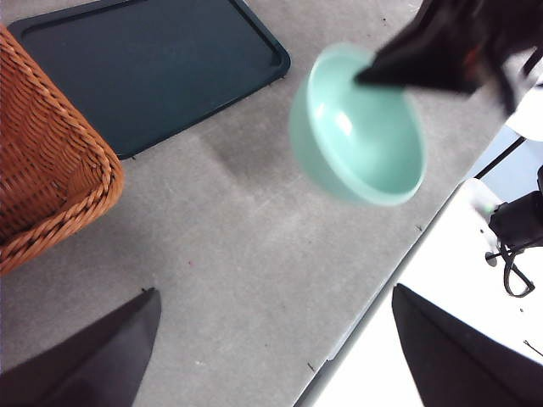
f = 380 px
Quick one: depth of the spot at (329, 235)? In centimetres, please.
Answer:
41.0 centimetres
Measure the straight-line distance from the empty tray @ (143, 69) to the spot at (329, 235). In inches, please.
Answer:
10.2 inches
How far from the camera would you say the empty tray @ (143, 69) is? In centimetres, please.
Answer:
39.6 centimetres
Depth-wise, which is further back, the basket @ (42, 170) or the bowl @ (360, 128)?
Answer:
the bowl
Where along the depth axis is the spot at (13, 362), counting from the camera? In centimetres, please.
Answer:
26.2 centimetres
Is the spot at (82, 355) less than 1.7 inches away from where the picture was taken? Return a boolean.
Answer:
false
